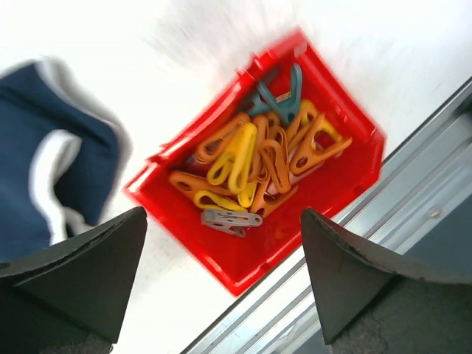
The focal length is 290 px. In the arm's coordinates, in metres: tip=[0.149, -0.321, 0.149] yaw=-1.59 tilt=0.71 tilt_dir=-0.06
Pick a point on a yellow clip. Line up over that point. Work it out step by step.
Yellow clip: pixel (220, 203)
Spot straight below the gripper: (226, 180)
Error right in the image: about -0.006 m
Error up in the image: about -0.022 m
Image right, in the arm's axes = (cos(yaw), sin(yaw)) = (cos(-1.59), sin(-1.59)) = (-0.019, -1.000)
Image up, in the arm's axes = (-sin(yaw), cos(yaw)) = (1.000, -0.019)
Move = error right * image right + error up * image up = -0.006 * (-0.019, -1.000) + (-0.022) * (1.000, -0.019) = (-0.022, 0.006) m
New position = tip + move = (0.149, -0.321) + (-0.022, 0.006) = (0.127, -0.315) m
Distance to move = sqrt((-0.022)^2 + 0.006^2) = 0.023 m
Lined up before moving (within 0.02 m)? 0.023 >= 0.02, so no
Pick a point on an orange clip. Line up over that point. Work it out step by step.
Orange clip: pixel (209, 150)
Spot straight below the gripper: (226, 180)
Error right in the image: about -0.013 m
Error up in the image: about 0.026 m
Image right, in the arm's axes = (cos(yaw), sin(yaw)) = (cos(-1.59), sin(-1.59)) = (-0.019, -1.000)
Image up, in the arm's axes = (-sin(yaw), cos(yaw)) = (1.000, -0.019)
Move = error right * image right + error up * image up = -0.013 * (-0.019, -1.000) + 0.026 * (1.000, -0.019) = (0.026, 0.013) m
New position = tip + move = (0.149, -0.321) + (0.026, 0.013) = (0.175, -0.308) m
Distance to move = sqrt(0.026^2 + 0.013^2) = 0.029 m
Lined up before moving (within 0.02 m)? 0.029 >= 0.02, so no
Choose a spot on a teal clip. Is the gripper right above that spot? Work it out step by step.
Teal clip: pixel (287, 108)
Spot straight below the gripper: (226, 180)
Error right in the image: about 0.051 m
Error up in the image: about 0.060 m
Image right, in the arm's axes = (cos(yaw), sin(yaw)) = (cos(-1.59), sin(-1.59)) = (-0.019, -1.000)
Image up, in the arm's axes = (-sin(yaw), cos(yaw)) = (1.000, -0.019)
Move = error right * image right + error up * image up = 0.051 * (-0.019, -1.000) + 0.060 * (1.000, -0.019) = (0.059, -0.052) m
New position = tip + move = (0.149, -0.321) + (0.059, -0.052) = (0.208, -0.373) m
Distance to move = sqrt(0.059^2 + (-0.052)^2) = 0.079 m
Lined up (within 0.02 m)? 0.079 >= 0.02, so no
